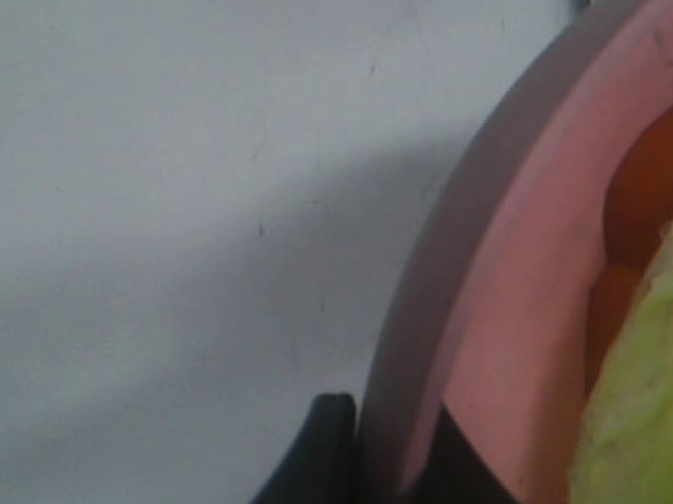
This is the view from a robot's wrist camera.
pixel (x=661, y=194) observed depth: 12.8 cm.
pixel (x=147, y=429) z-depth: 27.9 cm.
farthest of pixel (x=221, y=498) and pixel (x=17, y=488): Pixel (x=221, y=498).
